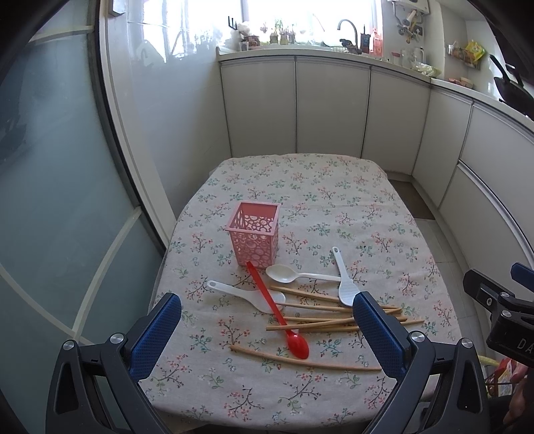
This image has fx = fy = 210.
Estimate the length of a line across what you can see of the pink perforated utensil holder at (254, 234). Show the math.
True size ≈ 10.9 cm
Opposite edges: (250, 262), (254, 202)
Size in pixels = sqrt((254 - 250)^2 + (262 - 202)^2) = 60 px
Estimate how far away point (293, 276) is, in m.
0.364
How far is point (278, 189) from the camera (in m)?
0.575
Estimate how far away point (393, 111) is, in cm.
85.0
